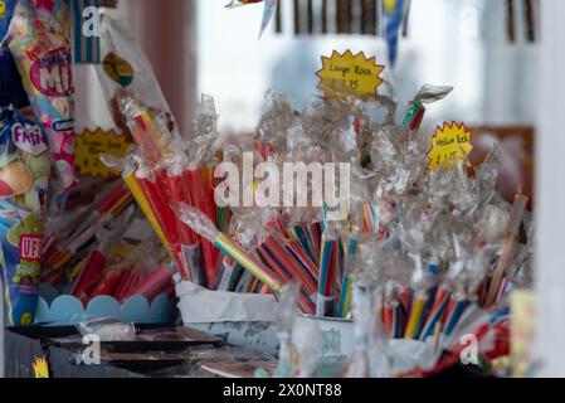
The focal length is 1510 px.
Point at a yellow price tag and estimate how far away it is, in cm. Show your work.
Location: (349, 76)
Edges: (316, 74), (379, 76)
Span in the image = sqrt((379 - 316)**2 + (76 - 74)**2) = 63 px
Physical span ~ 7.9 cm
Distance = focal length * physical span / span in the image = 1510 * 7.9 / 63 = 189.3 cm
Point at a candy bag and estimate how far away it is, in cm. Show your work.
Location: (128, 72)
Edges: (101, 14), (174, 134)
Span in the image = sqrt((174 - 101)**2 + (134 - 14)**2) = 140 px
Physical span ~ 20.3 cm
Distance = focal length * physical span / span in the image = 1510 * 20.3 / 140 = 218.9 cm
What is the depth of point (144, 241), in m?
2.10
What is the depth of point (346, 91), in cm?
190.2
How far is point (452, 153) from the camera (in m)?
1.79
